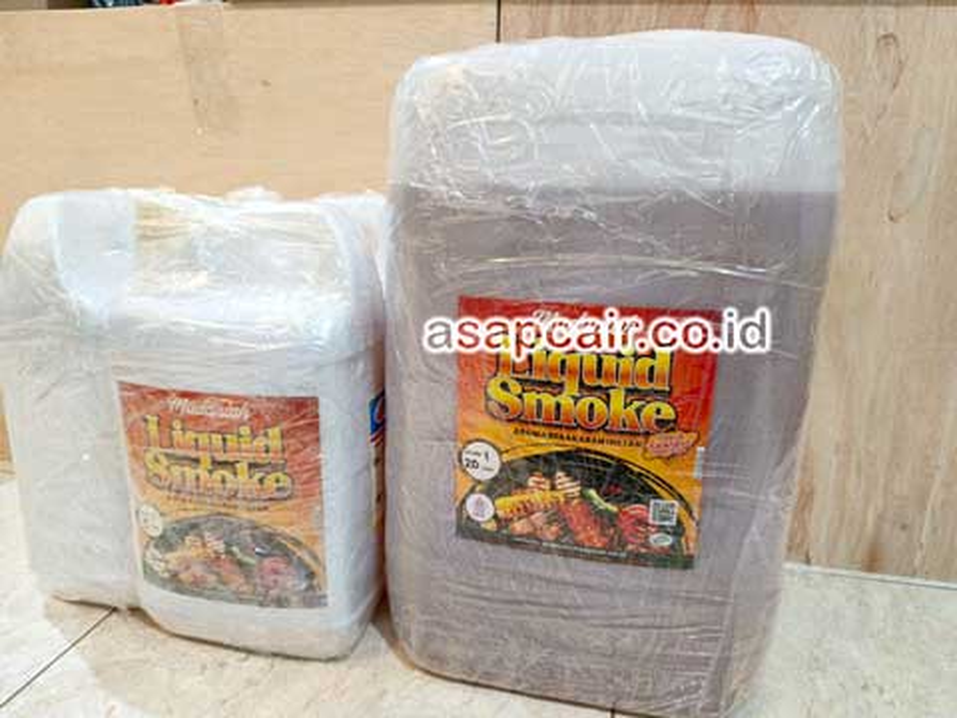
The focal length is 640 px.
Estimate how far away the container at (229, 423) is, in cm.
49.6
